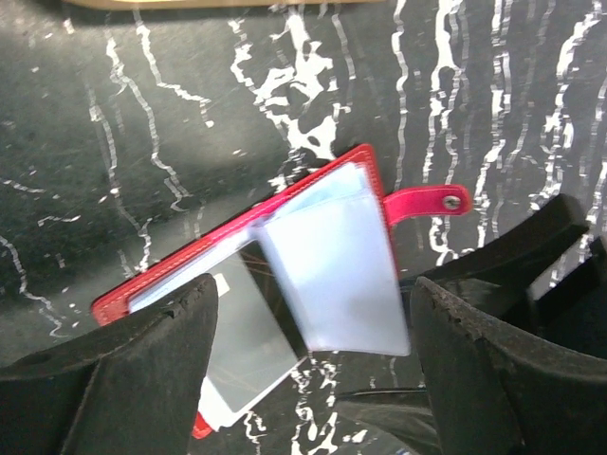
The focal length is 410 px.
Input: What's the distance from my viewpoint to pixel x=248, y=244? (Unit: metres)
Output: 0.199
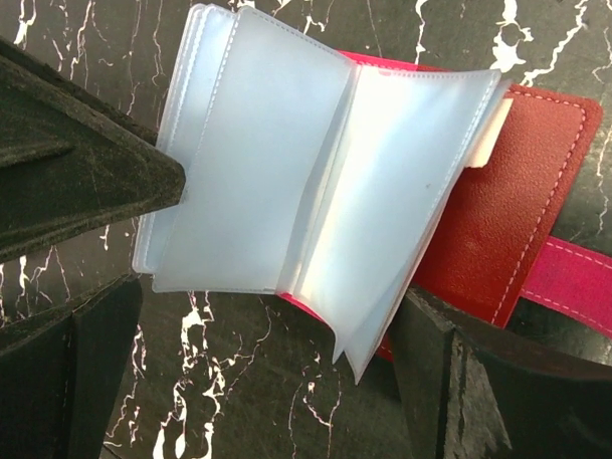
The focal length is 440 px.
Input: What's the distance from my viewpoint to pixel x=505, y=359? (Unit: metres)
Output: 0.075
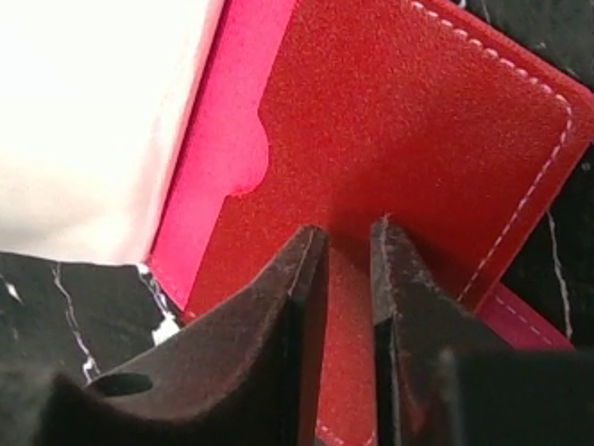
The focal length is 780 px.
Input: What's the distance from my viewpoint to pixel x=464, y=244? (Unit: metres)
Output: 0.141
